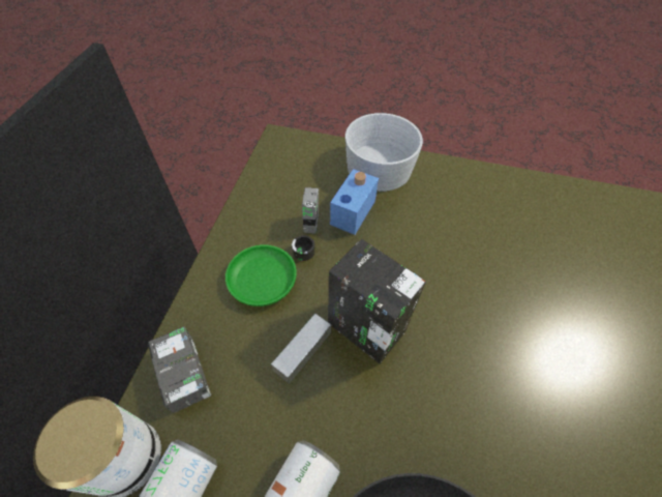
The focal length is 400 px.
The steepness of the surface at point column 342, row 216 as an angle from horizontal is 90 degrees.
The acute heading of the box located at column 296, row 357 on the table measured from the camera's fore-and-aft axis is 36 degrees.
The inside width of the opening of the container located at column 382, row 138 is 5 inches.
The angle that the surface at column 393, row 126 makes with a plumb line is 5 degrees.
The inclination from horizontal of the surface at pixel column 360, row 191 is 1 degree.
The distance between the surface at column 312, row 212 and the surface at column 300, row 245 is 2 inches.
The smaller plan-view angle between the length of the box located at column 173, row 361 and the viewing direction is 28 degrees.
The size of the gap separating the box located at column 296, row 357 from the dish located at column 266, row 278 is 2 inches.
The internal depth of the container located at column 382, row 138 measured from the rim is 2 inches.
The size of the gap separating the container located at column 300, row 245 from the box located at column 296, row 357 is 4 inches.
